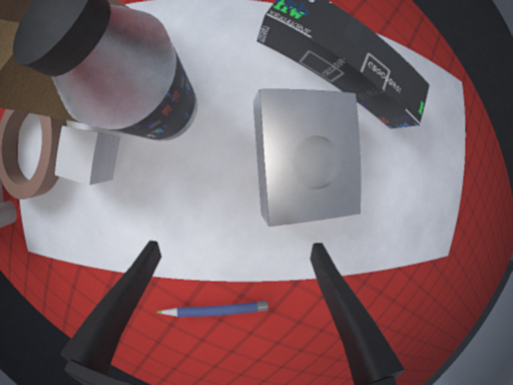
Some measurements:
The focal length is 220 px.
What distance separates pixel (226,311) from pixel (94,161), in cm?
About 17 centimeters.
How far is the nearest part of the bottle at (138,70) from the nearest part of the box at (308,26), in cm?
About 7 centimeters.
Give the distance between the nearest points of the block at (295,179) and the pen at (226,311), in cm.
About 9 centimeters.
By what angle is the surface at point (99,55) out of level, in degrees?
About 62°.
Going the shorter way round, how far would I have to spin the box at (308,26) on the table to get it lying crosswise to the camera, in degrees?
About 27°.
